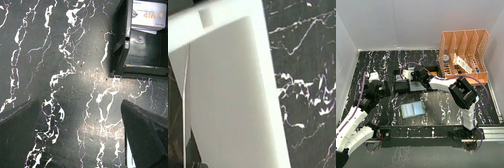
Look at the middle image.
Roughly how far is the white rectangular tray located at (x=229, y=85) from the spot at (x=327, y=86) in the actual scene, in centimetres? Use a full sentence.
Measured point to point, the white rectangular tray located at (x=229, y=85) and the spot at (x=327, y=86) are 23.4 centimetres apart.
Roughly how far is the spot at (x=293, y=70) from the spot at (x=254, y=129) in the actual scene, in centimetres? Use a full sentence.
Measured point to point, the spot at (x=293, y=70) and the spot at (x=254, y=129) are 16.5 centimetres apart.
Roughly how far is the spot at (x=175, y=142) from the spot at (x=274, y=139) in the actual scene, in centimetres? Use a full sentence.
Measured point to point, the spot at (x=175, y=142) and the spot at (x=274, y=139) are 6.6 centimetres apart.
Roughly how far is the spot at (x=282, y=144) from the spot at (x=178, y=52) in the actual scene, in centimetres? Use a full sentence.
Measured point to point, the spot at (x=282, y=144) and the spot at (x=178, y=52) are 7.5 centimetres apart.
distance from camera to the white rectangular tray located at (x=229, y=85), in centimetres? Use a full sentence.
The camera sees the white rectangular tray located at (x=229, y=85) at a depth of 17.0 centimetres.
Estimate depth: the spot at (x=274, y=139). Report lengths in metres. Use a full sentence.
The camera is separated from the spot at (x=274, y=139) by 0.170 metres.
